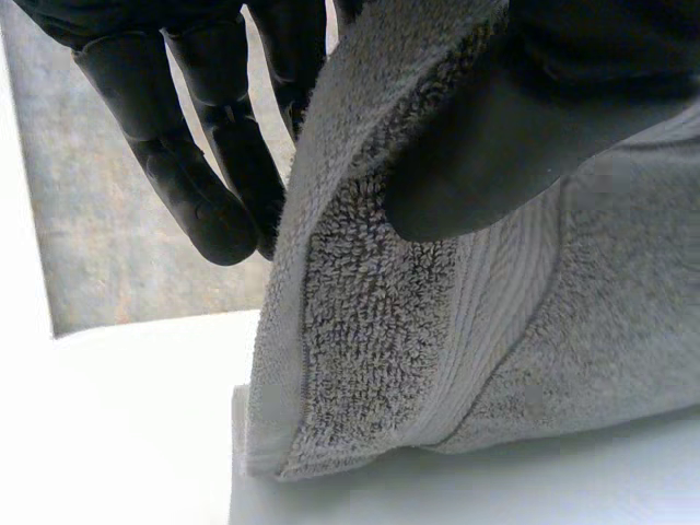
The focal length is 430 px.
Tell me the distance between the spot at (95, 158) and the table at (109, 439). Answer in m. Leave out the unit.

0.406

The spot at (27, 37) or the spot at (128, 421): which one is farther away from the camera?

spot at (27, 37)

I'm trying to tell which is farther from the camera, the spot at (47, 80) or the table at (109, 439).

spot at (47, 80)

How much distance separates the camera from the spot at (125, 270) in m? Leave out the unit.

0.607

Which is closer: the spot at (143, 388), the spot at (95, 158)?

spot at (143, 388)

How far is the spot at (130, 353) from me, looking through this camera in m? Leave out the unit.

0.501

